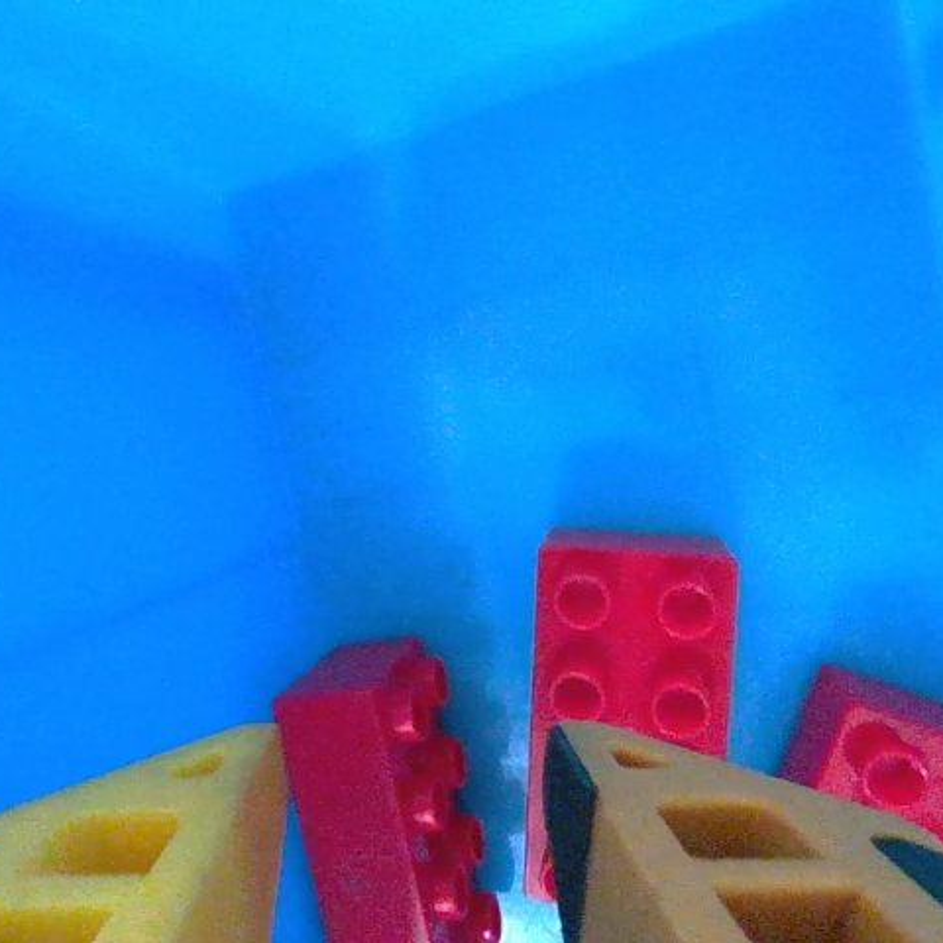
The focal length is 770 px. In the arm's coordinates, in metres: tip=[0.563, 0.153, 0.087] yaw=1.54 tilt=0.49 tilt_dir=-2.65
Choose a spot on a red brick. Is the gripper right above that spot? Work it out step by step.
Red brick: at (384, 788)
Spot straight below the gripper: (495, 639)
Error right in the image ~ -0.014 m
Error up in the image ~ -0.019 m
Image right, in the arm's axes = (cos(yaw), sin(yaw)) = (cos(1.54), sin(1.54)) = (0.031, 1.000)
Image up, in the arm's axes = (-sin(yaw), cos(yaw)) = (-1.000, 0.031)
Move = error right * image right + error up * image up = -0.014 * (0.031, 1.000) + (-0.019) * (-1.000, 0.031) = (0.019, -0.015) m
New position = tip + move = (0.563, 0.153) + (0.019, -0.015) = (0.582, 0.138) m
Distance to move = sqrt(0.019**2 + (-0.015)**2) = 0.024 m
Lined up (within 0.02 m)? 0.024 >= 0.02, so no
